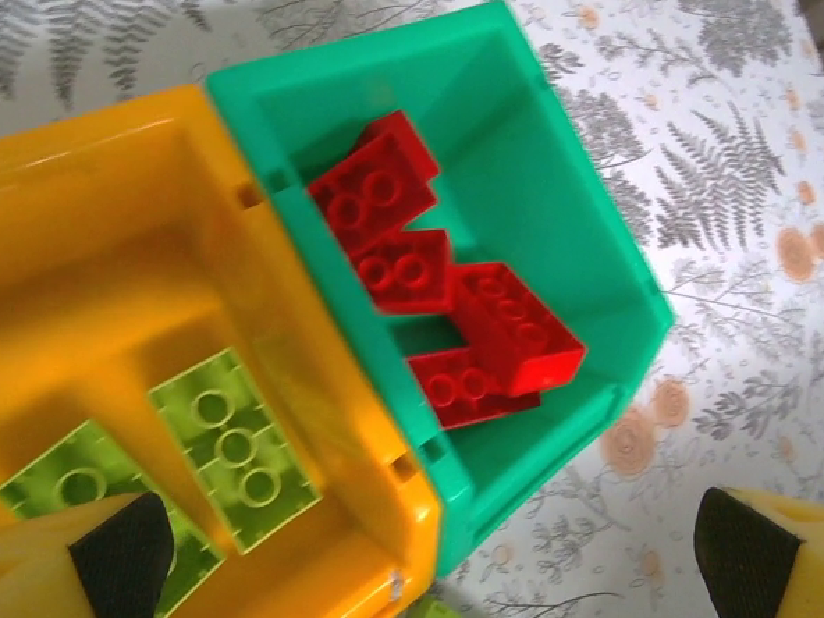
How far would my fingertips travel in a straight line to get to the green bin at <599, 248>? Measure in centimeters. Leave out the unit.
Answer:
14.9
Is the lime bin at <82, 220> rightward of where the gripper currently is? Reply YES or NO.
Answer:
NO
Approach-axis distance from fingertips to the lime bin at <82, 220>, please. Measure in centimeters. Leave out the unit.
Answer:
9.5
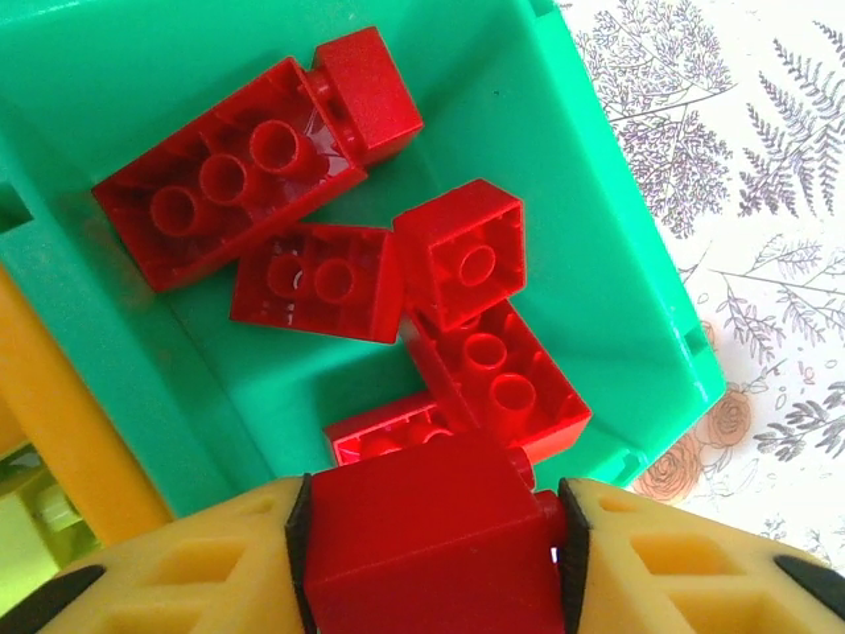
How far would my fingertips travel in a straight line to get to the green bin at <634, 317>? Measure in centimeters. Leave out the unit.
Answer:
7.6
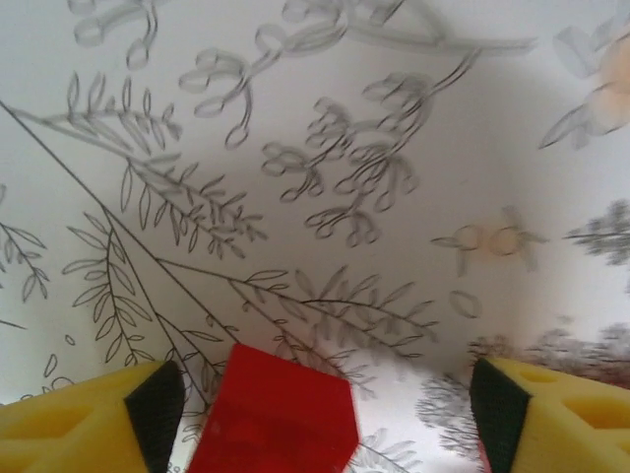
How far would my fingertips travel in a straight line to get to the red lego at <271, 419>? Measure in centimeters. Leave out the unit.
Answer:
1.8
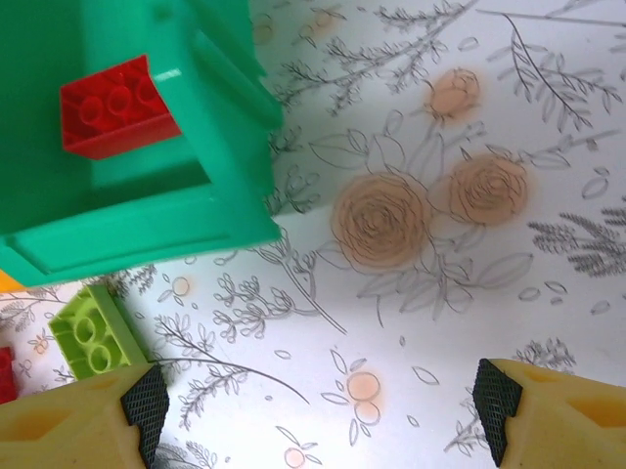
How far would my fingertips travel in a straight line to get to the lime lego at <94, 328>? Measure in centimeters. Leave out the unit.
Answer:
13.7
